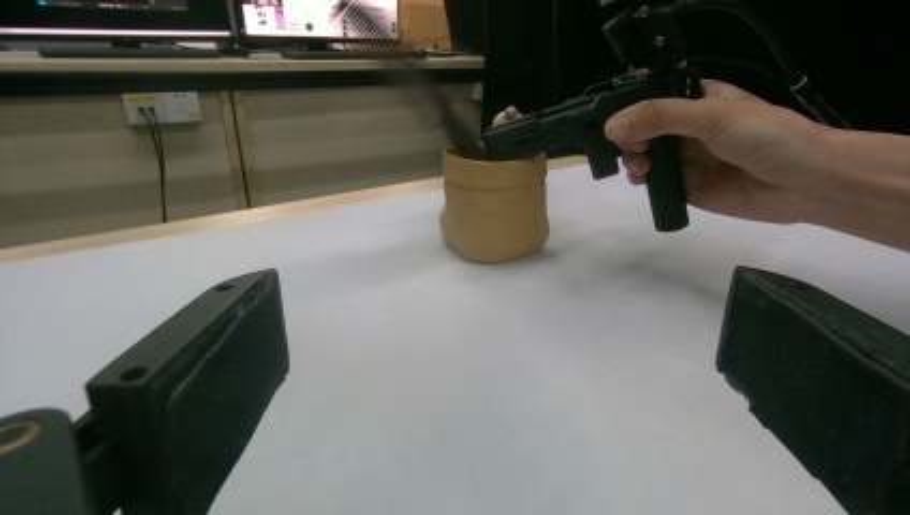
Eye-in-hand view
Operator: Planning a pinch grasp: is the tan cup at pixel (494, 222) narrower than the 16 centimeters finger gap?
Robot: Yes
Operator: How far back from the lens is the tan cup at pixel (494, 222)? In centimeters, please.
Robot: 33.1
